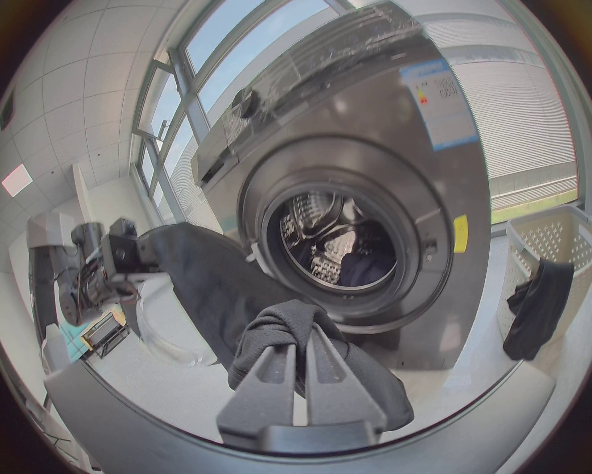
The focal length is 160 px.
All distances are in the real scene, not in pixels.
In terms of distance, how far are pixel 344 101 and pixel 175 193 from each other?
284.4 cm

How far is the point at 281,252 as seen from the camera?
43.7cm

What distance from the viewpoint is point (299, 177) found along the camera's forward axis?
0.864 feet

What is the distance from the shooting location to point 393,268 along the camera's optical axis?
322mm

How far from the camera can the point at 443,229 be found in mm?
177

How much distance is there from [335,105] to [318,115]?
28 mm

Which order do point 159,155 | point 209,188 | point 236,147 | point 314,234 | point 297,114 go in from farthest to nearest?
point 159,155
point 314,234
point 209,188
point 236,147
point 297,114

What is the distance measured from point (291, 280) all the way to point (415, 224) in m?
0.323

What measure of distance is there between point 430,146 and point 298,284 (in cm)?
40.6

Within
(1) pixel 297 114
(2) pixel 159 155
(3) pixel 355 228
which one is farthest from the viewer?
(2) pixel 159 155

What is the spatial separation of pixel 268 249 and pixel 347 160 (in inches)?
10.56

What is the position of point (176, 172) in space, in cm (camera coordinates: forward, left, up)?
(186.7, 171.1, 91.1)

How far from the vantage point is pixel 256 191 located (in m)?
0.326

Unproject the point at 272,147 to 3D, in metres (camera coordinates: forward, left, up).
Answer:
(0.249, 0.040, 0.152)

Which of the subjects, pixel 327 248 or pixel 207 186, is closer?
pixel 207 186

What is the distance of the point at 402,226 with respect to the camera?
0.212m

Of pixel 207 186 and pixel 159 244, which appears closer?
pixel 159 244

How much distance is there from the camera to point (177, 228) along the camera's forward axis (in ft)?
1.102

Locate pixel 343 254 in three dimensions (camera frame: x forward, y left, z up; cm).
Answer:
(64.2, -19.5, -7.3)

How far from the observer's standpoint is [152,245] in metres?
0.300

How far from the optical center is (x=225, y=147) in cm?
28.6

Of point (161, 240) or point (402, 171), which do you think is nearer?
point (402, 171)

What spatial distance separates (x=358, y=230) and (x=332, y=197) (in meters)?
0.158
